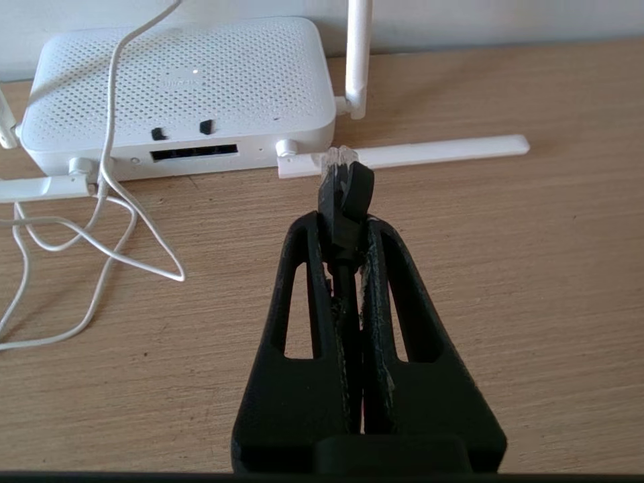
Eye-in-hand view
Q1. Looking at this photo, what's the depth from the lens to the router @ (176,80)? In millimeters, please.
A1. Somewhere near 296 millimeters.

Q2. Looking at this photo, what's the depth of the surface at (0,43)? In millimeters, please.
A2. Somewhere near 302 millimeters.

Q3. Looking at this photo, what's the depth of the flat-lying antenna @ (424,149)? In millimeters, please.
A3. Somewhere near 284 millimeters.

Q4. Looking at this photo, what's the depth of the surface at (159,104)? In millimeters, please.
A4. Somewhere near 284 millimeters.

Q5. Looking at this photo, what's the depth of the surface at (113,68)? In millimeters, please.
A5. Somewhere near 287 millimeters.

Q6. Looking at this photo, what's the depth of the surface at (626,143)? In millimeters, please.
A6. Somewhere near 314 millimeters.

